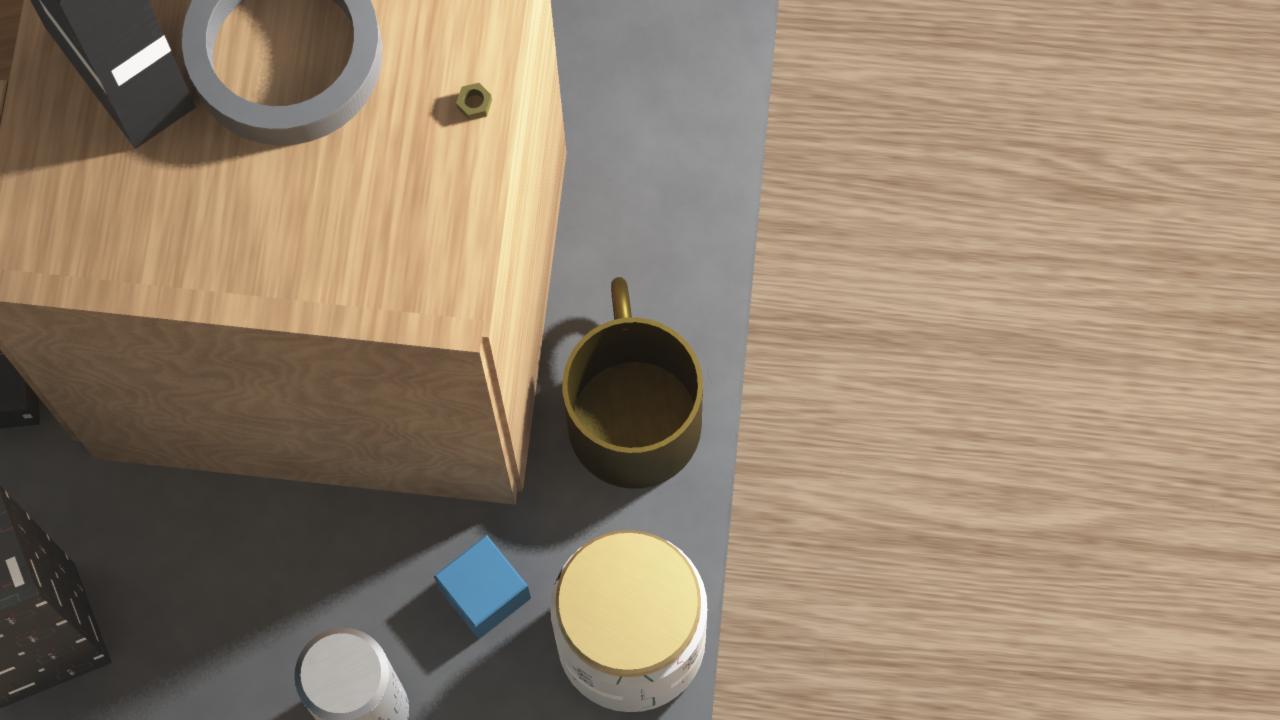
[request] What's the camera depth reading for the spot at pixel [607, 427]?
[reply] 1.77 m.
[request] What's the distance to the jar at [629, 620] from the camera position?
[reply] 1.62 m.
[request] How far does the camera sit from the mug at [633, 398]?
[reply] 1.78 m.
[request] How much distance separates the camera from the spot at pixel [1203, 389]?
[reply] 2.57 m.
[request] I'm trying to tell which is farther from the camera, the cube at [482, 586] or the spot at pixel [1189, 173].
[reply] The spot at pixel [1189, 173].
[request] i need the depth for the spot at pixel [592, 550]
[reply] 1.63 m.
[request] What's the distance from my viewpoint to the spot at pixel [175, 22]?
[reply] 1.50 m.
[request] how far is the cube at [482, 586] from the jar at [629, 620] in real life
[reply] 0.13 m.
